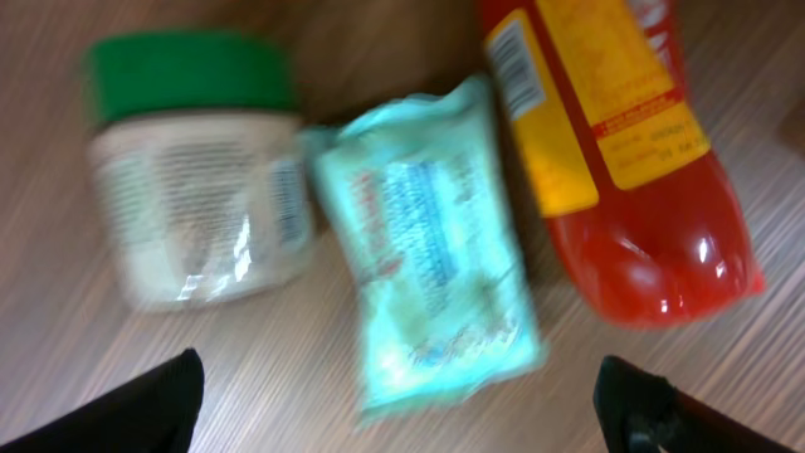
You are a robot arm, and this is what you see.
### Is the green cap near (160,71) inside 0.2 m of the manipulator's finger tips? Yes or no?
yes

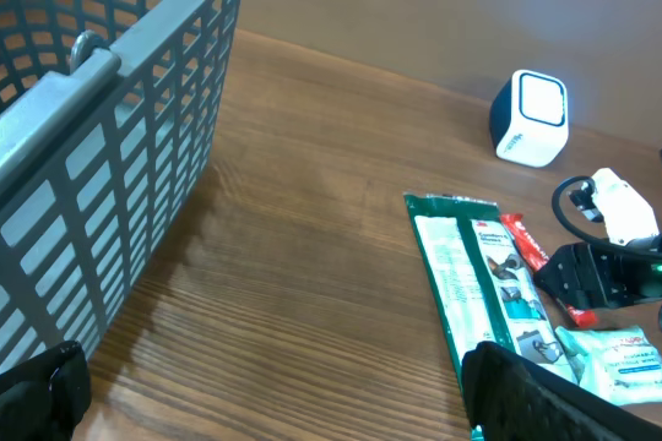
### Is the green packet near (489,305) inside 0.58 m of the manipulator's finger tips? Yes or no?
yes

